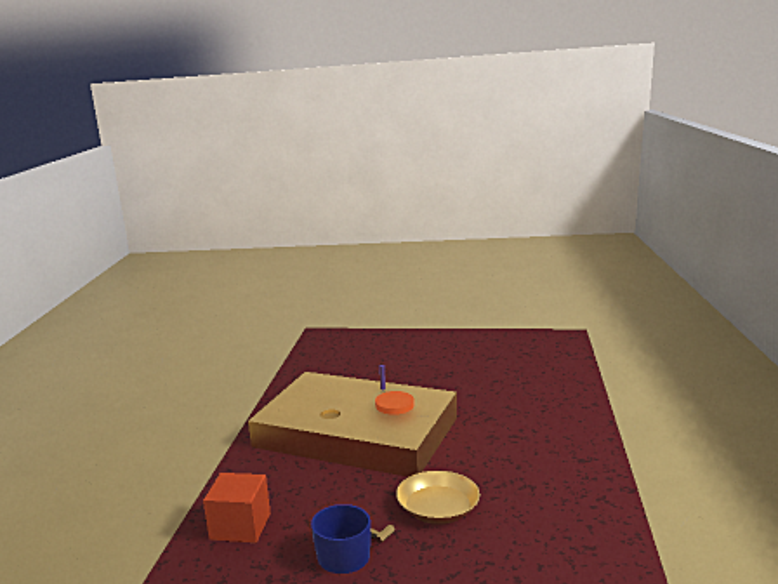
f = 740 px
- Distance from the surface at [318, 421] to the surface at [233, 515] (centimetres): 17.1 cm
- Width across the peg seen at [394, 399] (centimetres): 4.2 cm
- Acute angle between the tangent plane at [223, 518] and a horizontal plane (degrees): 90°
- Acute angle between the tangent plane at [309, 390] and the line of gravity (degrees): 90°
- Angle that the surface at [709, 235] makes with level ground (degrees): 90°
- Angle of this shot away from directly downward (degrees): 72°
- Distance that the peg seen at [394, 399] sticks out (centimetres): 0.7 cm
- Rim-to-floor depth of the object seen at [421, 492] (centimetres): 1.1 cm
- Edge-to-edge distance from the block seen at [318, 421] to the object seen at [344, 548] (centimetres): 10.9 cm
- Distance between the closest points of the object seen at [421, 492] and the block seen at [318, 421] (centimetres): 1.2 cm
